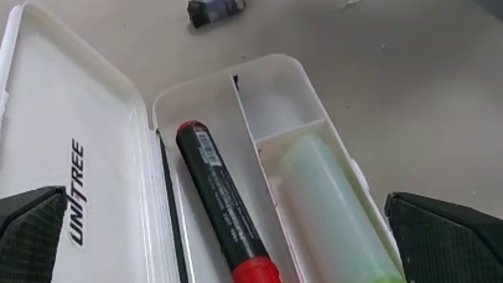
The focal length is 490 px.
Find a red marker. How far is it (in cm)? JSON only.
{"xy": [257, 276], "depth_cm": 18.9}
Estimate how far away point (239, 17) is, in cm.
32.8
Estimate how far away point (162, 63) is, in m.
0.32
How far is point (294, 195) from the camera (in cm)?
21.8
